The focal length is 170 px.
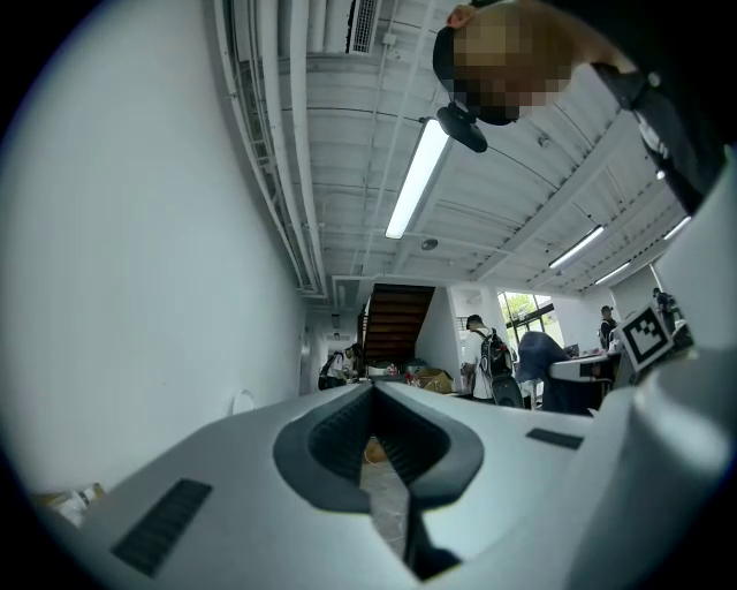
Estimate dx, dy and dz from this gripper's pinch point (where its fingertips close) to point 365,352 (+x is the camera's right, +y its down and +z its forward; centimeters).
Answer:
(-5.8, 130.5, 401.5)

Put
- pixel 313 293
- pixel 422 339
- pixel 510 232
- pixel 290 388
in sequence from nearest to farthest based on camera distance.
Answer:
pixel 510 232 < pixel 290 388 < pixel 313 293 < pixel 422 339

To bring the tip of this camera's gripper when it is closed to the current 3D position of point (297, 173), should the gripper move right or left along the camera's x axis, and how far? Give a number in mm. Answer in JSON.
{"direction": "left", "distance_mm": 569}

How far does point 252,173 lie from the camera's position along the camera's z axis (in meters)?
1.112

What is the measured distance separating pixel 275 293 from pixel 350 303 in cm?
196.0

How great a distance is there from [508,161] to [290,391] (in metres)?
4.030

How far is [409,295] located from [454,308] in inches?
34.10

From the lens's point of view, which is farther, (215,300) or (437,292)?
(437,292)

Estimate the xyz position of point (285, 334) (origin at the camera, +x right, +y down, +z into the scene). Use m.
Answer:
(-1.156, 0.538, 2.275)

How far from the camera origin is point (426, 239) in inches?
75.46

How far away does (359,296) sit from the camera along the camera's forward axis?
11.249 feet

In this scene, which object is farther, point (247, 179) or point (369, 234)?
point (369, 234)

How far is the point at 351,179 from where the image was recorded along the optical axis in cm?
148.9

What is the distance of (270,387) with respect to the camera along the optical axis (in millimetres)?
1669

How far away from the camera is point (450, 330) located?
2.838m

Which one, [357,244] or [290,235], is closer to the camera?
[290,235]

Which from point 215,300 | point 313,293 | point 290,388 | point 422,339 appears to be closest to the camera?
point 215,300

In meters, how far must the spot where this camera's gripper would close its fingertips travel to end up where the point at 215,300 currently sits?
1.246

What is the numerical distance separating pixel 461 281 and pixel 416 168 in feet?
7.689

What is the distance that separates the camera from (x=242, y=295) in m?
1.223

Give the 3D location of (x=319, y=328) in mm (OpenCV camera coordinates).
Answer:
(-1149, 781, 4038)

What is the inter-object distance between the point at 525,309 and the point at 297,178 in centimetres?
486.3

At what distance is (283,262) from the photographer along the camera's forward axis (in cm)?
215.7

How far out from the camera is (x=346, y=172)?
142.0 cm

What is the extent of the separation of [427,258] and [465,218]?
892mm

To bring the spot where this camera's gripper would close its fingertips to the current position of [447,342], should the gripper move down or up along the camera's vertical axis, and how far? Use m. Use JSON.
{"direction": "down", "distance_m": 0.774}

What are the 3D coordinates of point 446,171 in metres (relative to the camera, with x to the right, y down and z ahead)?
(0.670, -1.071, 1.224)
